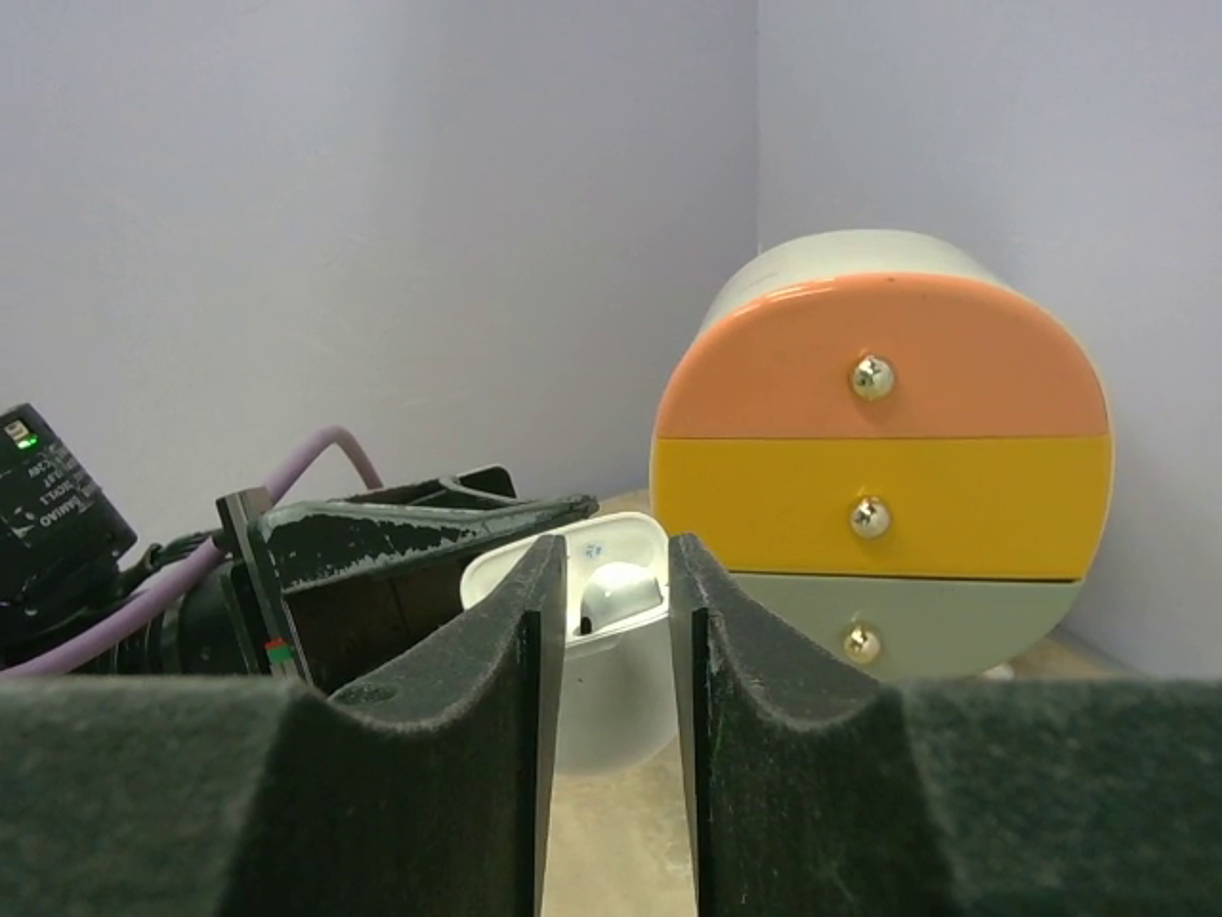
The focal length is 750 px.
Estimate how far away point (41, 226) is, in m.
0.508
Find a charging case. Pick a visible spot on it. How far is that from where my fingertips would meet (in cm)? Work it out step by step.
Where the fingertips would meet: at (618, 548), depth ~ 15.0 cm
Charging case: at (617, 696), depth ~ 14.4 cm
Forward = object depth - fingertip depth = 14.4 - 15.0 = -0.6 cm
Right of the fingertips ~ 0.0 cm
Down from the fingertips ~ 2.8 cm
Total distance = sqrt(forward**2 + right**2 + down**2) = sqrt((-0.6)**2 + 0.0**2 + 2.8**2) = 2.9 cm
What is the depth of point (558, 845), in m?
0.384
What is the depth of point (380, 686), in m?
0.076
